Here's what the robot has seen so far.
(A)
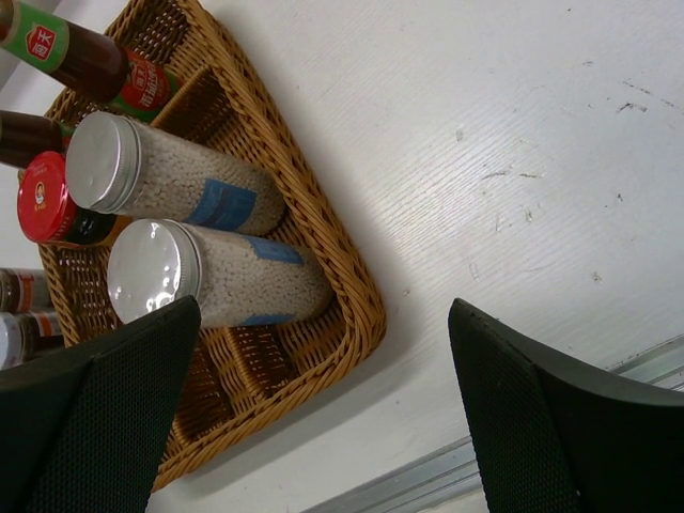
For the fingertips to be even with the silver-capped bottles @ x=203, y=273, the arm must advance 4.5 cm.
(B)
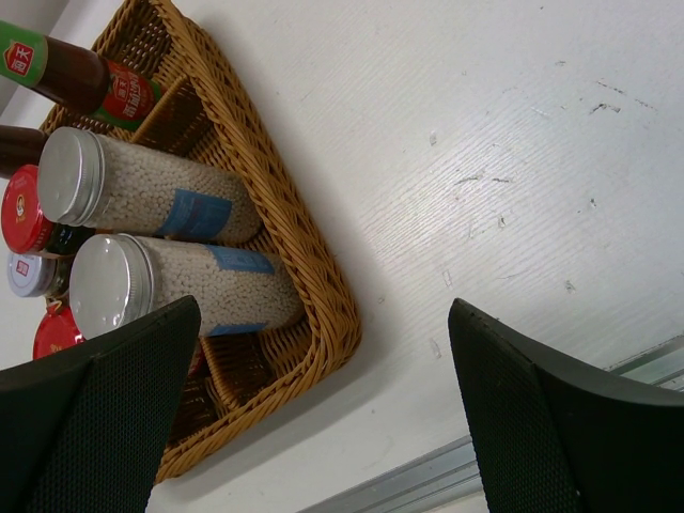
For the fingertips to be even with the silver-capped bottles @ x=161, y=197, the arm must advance 12.3 cm.
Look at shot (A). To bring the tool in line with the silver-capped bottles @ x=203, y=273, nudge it left.
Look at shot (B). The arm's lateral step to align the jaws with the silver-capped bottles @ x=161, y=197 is 11.2 cm left.
